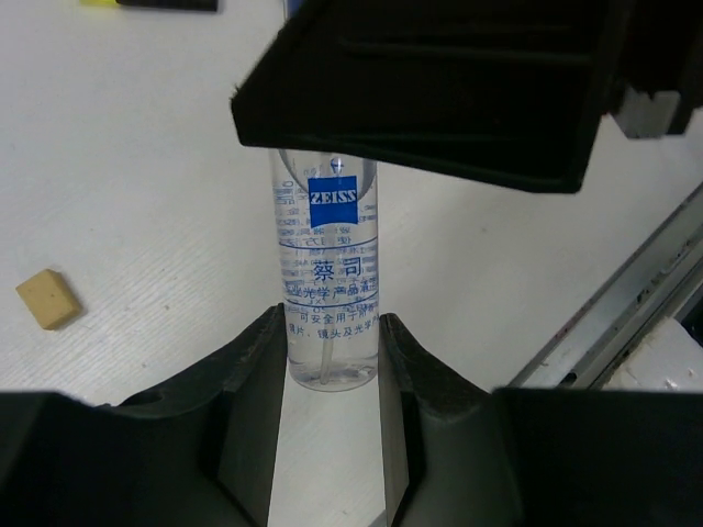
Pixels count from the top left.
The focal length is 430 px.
Query: the spot at pixel (x=248, y=92) or the spot at pixel (x=322, y=266) nearer to camera
Answer in JSON.
Result: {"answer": "spot at pixel (x=248, y=92)"}
Query: For this image, determine the depth of the spot at pixel (x=54, y=216). Measure in mm. No need to be exact. Answer in JSON.
Result: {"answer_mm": 285}
Query: Tell me if the spot at pixel (x=604, y=75) is farther away than the spot at pixel (x=302, y=400). Answer in JSON.
Result: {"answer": false}
Query: Is the spot at pixel (x=639, y=27) more than 50 millimetres from where the picture was taken? Answer in JSON.
Result: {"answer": true}
Query: Less than 200 millimetres from the camera: is that where the spot at pixel (x=400, y=91) is? Answer in JSON.
Result: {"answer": true}
Query: What is the true 3D distance from the spot at pixel (x=248, y=92) to the spot at pixel (x=322, y=266)? Measure in mm. No need to be exact. Answer in JSON.
Result: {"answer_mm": 49}
